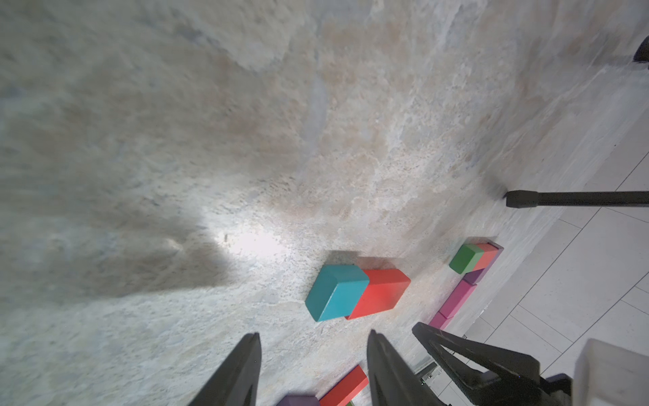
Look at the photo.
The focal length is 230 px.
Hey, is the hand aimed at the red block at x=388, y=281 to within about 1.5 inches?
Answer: no
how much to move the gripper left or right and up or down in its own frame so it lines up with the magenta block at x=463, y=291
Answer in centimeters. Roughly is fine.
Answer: right by 21 centimeters and down by 15 centimeters
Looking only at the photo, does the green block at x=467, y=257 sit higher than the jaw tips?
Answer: yes
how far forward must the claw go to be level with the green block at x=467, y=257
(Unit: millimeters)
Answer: ~140 millimeters
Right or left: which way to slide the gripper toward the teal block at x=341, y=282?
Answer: right
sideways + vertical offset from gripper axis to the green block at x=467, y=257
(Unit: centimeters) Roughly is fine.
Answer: right by 17 centimeters and down by 7 centimeters
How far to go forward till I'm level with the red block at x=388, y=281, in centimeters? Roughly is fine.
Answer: ~6 centimeters
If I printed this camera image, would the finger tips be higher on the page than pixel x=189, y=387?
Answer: yes
